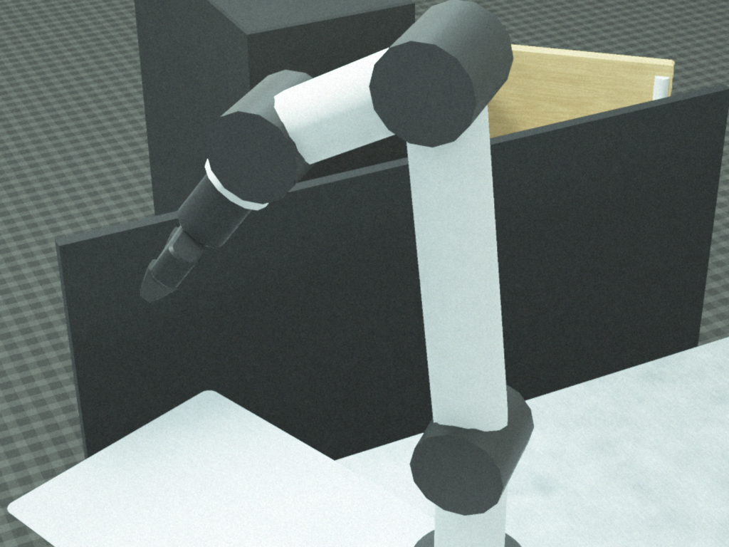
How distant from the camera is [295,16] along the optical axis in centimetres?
250.6

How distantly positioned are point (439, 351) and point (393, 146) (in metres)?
1.277

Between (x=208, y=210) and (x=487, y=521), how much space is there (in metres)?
0.442

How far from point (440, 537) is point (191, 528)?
1.059ft

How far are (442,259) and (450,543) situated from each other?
0.352 metres

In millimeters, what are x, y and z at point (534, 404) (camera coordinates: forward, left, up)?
(1934, -226, -175)

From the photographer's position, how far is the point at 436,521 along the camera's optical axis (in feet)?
5.206

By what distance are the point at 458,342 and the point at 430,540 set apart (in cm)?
32.0

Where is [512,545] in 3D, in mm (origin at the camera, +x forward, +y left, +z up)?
(1644, -167, -307)

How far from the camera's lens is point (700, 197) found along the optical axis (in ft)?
7.914

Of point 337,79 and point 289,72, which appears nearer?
point 337,79

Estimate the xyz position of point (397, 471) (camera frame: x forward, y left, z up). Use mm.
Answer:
(1816, -41, -247)

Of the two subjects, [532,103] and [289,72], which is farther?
[532,103]

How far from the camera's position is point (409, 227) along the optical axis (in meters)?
2.165

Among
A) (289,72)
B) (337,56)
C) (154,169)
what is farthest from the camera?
(154,169)

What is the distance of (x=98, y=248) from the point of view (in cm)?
194.3

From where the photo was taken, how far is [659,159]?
2330 millimetres

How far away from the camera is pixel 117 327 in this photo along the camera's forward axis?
201.5 cm

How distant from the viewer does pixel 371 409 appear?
2300 mm

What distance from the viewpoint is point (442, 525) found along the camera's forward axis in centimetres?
157.0

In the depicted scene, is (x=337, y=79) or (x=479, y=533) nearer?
(x=337, y=79)

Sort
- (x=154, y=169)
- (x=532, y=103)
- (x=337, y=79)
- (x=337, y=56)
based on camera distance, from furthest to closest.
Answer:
(x=154, y=169) → (x=532, y=103) → (x=337, y=56) → (x=337, y=79)

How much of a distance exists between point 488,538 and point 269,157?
1.558 ft
